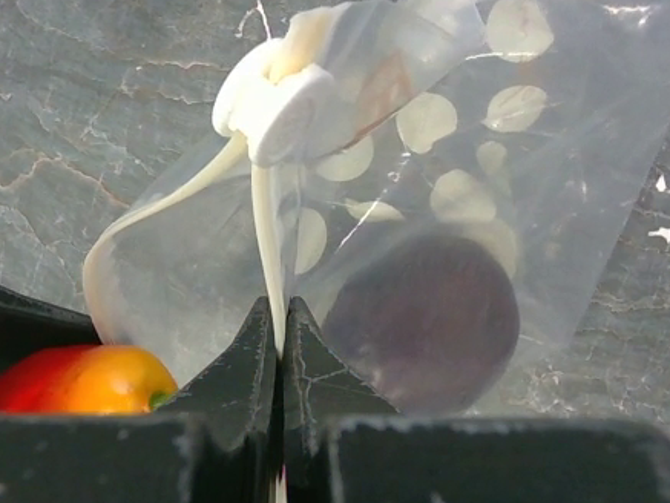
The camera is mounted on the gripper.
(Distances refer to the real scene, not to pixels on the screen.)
The estimated distance from the spot at (425,374) to the spot at (528,42) is 17.9cm.
The photo places the spot at (425,374) at a depth of 26.5cm.
The additional distance from the camera to the spot at (641,252), beyond the spot at (663,459), is 28.0cm.
Comparing the spot at (480,468) and the spot at (528,42), the smaller distance from the camera belongs to the spot at (480,468).
Taking depth into account, the spot at (187,94) and the spot at (663,459) are 35.9cm apart.
The actual distance between the spot at (480,468) and the spot at (641,252) is close to 31.8cm.
